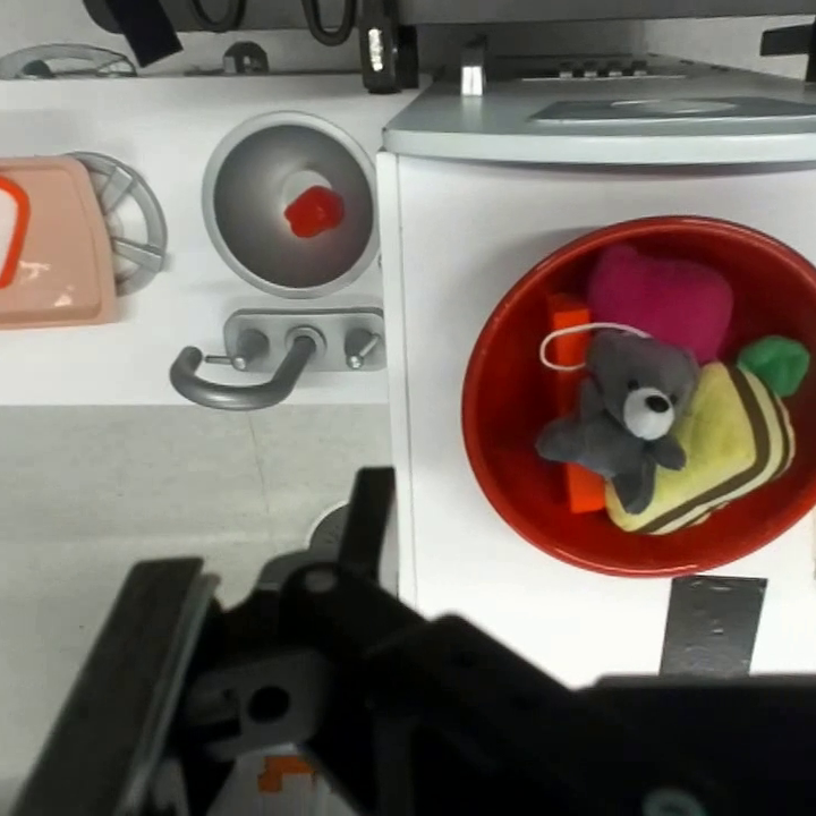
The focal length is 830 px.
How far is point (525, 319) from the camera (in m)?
0.335
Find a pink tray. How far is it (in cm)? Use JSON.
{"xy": [71, 272], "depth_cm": 73.3}
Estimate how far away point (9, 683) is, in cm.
156.1
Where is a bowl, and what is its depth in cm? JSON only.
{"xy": [506, 409], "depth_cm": 35.6}
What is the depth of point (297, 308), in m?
0.761
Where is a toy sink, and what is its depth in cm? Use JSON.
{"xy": [245, 204], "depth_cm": 74.7}
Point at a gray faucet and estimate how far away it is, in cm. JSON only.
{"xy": [239, 393], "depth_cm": 63.7}
